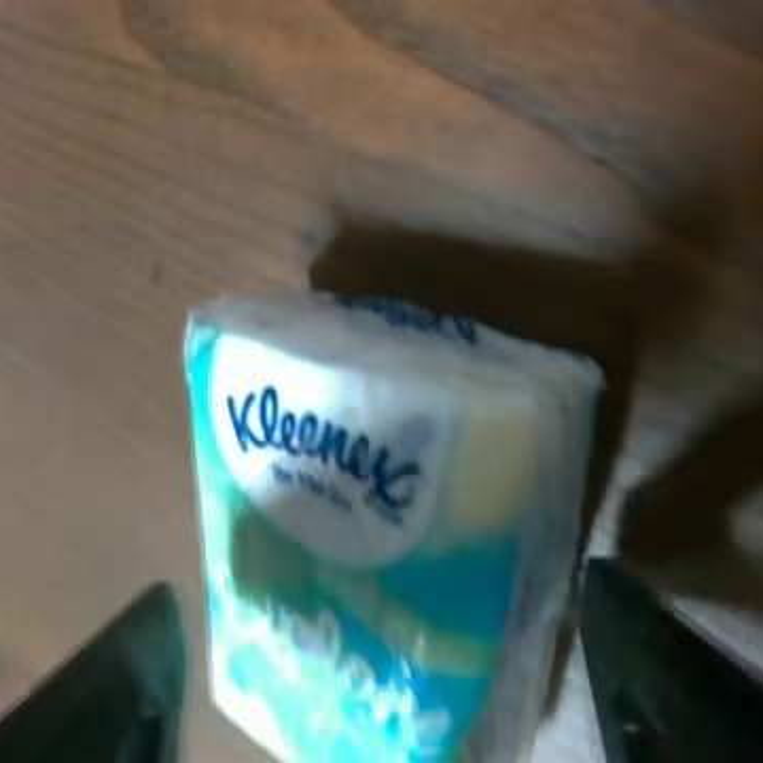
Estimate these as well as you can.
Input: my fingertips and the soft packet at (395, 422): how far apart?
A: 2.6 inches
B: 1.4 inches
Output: B
